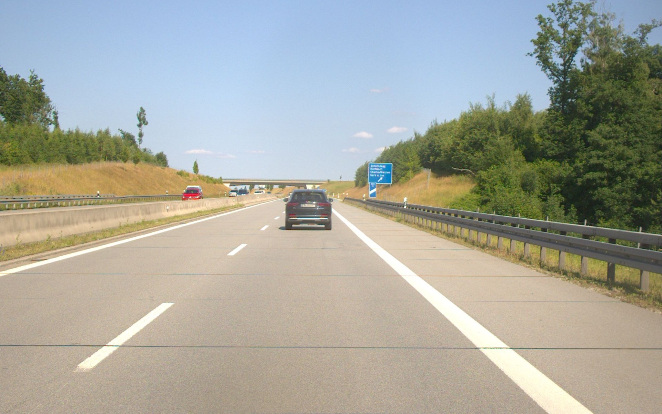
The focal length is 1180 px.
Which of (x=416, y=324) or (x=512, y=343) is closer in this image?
(x=512, y=343)

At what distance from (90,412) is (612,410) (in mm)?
3638

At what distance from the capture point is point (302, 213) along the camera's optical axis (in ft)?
143

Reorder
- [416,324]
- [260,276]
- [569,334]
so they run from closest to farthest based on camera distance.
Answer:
[569,334]
[416,324]
[260,276]

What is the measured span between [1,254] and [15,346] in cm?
1430

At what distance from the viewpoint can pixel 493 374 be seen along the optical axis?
32.6 ft

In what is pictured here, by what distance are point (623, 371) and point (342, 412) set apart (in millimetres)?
3110

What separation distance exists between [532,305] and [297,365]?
631 centimetres

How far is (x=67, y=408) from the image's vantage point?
828 cm

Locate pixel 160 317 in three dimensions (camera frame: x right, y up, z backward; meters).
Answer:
(-2.01, -1.35, -14.07)

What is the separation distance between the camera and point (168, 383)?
9378mm

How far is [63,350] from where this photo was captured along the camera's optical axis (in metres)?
11.2

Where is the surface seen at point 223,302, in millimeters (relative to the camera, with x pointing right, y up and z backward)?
(-1429, -1345, -16035)

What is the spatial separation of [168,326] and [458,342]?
10.9 ft

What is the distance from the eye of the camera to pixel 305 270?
72.9ft

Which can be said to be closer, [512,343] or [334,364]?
[334,364]

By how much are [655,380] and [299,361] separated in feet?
10.2

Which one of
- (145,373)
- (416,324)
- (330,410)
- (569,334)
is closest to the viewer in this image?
(330,410)

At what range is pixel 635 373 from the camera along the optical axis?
32.9 ft

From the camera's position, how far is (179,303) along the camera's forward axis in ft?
51.7

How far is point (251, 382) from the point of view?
9.39 metres

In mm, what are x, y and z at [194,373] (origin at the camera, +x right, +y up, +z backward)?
(-1113, -1404, -9791)

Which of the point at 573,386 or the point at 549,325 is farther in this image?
the point at 549,325
